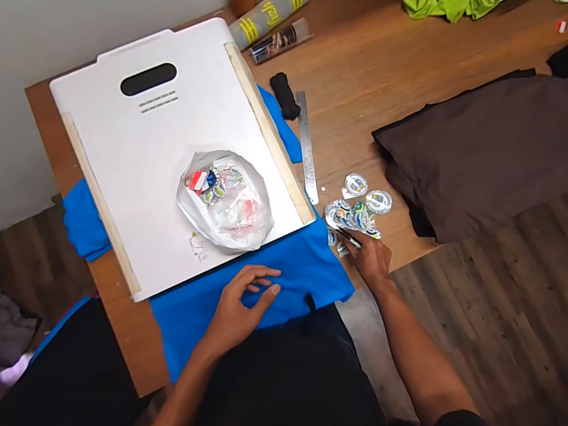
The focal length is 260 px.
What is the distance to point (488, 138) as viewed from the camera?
0.696 metres

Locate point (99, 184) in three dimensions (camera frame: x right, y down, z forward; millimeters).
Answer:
(-379, -58, 536)

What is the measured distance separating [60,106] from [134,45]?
0.207 m

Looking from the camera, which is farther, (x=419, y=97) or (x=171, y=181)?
(x=419, y=97)

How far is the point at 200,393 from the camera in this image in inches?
14.57

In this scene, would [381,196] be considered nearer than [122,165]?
No

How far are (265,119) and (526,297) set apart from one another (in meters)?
1.793

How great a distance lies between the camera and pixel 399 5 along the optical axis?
2.586 ft

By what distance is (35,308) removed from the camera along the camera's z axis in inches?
55.59

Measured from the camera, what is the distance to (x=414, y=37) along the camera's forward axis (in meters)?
0.772

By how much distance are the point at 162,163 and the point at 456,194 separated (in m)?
0.695

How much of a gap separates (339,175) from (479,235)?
1.198 metres

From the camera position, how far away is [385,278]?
558 mm

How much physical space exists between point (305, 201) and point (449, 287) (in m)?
1.350

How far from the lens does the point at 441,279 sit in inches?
57.96

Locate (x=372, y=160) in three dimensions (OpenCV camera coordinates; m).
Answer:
(0.245, -0.146, 0.723)

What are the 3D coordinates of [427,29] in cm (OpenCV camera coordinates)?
(42.6, -54.7, 77.7)

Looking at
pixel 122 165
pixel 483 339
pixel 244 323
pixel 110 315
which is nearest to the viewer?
pixel 244 323

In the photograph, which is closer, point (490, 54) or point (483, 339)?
point (490, 54)

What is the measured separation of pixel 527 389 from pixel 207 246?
194.4 cm

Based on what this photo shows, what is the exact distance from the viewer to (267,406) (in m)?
0.333

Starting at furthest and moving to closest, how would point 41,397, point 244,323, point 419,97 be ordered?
point 41,397
point 419,97
point 244,323

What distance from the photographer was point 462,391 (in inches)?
13.71
